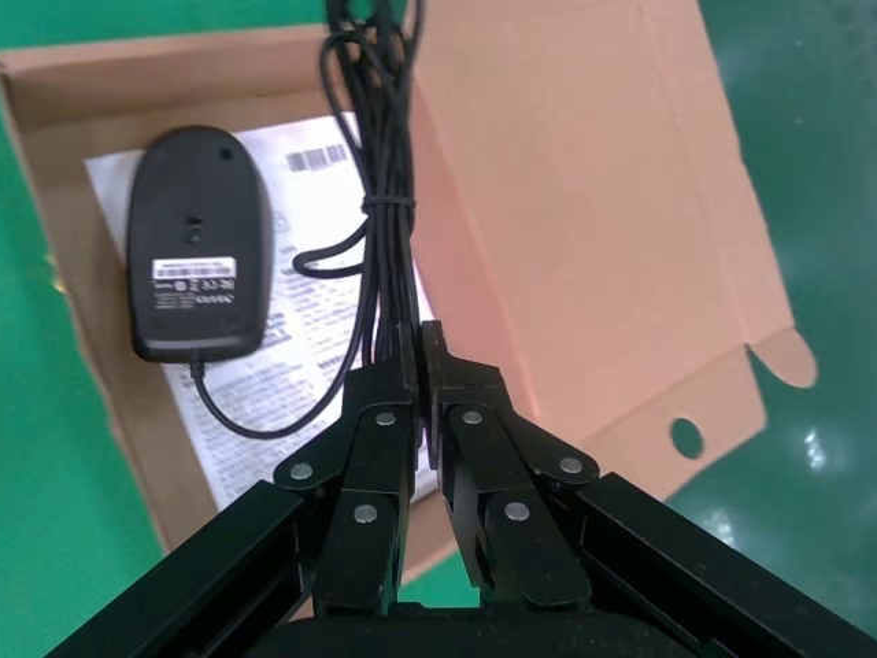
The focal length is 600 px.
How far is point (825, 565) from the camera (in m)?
0.526
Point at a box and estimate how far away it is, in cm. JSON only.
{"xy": [69, 69], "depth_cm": 22.5}
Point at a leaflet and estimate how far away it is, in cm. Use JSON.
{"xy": [322, 151], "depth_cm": 32.6}
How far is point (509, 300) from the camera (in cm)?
30.2
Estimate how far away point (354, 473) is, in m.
0.100
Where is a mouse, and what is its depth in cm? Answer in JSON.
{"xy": [198, 247], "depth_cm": 26.1}
